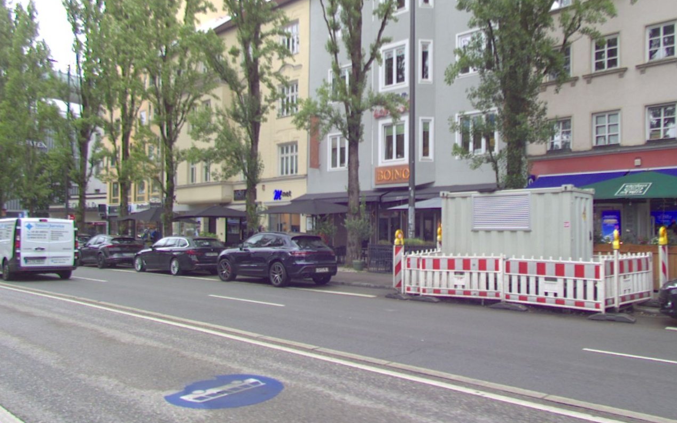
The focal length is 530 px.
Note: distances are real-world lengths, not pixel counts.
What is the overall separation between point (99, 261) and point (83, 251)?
7776mm

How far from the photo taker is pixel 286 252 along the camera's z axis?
1557cm

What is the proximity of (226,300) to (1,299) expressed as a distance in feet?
14.8

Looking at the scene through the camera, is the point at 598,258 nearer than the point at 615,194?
Yes

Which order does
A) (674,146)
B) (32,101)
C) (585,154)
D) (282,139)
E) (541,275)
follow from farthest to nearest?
(32,101) > (282,139) > (585,154) > (674,146) > (541,275)

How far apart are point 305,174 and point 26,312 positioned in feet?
77.4

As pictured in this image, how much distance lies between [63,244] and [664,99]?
69.3ft

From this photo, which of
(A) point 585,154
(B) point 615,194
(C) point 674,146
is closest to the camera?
(B) point 615,194

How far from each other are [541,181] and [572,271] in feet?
39.6

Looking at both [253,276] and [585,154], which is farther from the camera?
[585,154]

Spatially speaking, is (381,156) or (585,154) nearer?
(585,154)

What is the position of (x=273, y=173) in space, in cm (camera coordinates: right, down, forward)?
(-411, -237, 3453)

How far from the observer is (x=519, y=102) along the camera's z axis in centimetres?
1626

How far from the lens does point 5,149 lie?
5263cm

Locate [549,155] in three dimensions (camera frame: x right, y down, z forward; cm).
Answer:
(880, -226, 2175)

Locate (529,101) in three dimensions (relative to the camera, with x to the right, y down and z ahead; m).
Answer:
(5.93, -3.30, 16.23)

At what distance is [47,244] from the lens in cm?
1656

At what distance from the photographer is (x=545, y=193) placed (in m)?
19.8

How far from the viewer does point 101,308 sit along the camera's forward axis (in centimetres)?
976

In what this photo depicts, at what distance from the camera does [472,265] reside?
38.3 ft

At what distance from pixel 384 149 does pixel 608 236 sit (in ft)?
49.1

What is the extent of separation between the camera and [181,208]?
42.3m

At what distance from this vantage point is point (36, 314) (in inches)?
362
